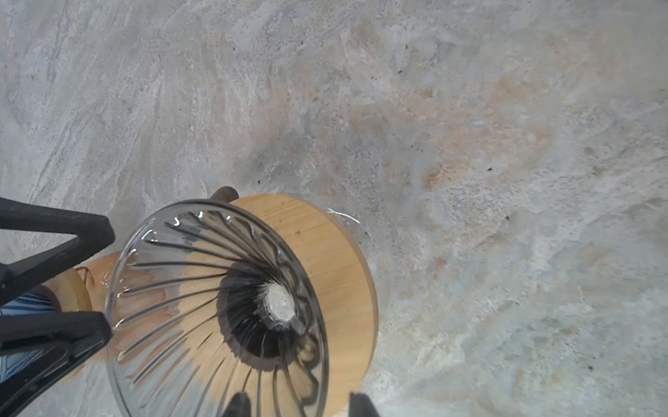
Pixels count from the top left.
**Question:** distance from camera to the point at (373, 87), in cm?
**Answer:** Looks like 30.3 centimetres.

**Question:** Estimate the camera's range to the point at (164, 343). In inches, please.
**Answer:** Maybe 7.0 inches.

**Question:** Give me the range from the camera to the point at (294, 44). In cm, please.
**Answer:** It's 32.5 centimetres away.

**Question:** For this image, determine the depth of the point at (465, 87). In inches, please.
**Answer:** Close to 11.1 inches.

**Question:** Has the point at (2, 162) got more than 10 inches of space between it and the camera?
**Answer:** Yes.

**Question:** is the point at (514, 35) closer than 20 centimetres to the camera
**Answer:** No.

